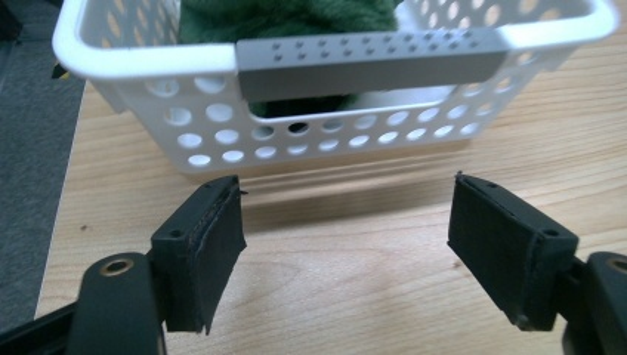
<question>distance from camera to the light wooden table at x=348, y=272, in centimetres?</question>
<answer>Somewhere near 13.4 cm.</answer>
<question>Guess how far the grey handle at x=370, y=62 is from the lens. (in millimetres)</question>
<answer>88 mm or so.</answer>
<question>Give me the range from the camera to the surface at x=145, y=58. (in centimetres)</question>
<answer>It's about 8.3 cm away.</answer>
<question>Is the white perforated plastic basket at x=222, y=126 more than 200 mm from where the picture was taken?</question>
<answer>no</answer>
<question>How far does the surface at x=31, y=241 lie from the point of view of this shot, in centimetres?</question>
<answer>That's 73.3 cm.</answer>
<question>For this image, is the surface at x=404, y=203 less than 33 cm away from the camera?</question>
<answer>yes</answer>
